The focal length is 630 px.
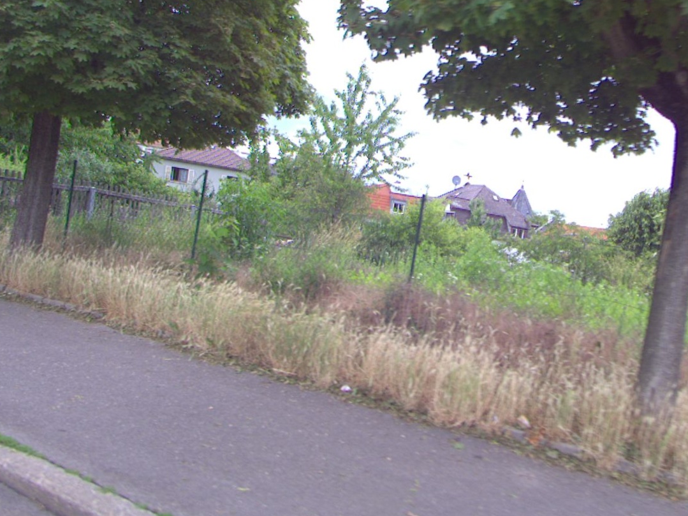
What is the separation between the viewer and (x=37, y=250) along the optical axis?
892 centimetres

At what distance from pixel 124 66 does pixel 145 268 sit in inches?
96.6

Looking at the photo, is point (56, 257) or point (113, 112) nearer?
point (113, 112)

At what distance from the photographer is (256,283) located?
297 inches

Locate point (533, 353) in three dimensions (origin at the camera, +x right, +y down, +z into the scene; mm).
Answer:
(1672, 809, 5382)

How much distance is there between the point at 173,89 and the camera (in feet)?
22.7

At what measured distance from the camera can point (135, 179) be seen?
1101 inches

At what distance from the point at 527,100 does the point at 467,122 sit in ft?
2.86

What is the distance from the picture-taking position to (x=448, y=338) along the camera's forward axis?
564 cm

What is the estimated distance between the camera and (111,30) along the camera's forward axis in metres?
6.53

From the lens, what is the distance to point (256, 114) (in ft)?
25.8

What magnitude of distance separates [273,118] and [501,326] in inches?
192

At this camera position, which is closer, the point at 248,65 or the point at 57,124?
the point at 248,65

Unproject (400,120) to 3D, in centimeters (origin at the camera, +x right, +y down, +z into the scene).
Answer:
(179, -415, 1963)

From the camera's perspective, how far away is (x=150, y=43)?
6.82 m

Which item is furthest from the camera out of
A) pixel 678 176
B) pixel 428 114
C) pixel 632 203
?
pixel 632 203

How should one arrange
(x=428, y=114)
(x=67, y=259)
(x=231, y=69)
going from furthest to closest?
1. (x=67, y=259)
2. (x=231, y=69)
3. (x=428, y=114)

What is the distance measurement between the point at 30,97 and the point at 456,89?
481 centimetres

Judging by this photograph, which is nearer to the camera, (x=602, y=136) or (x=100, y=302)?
(x=602, y=136)

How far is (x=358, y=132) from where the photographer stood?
21.2 metres

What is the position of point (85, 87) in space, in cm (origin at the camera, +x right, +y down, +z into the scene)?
(-254, -164, 666)

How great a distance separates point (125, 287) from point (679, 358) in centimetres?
556

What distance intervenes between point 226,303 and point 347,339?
1.31 m
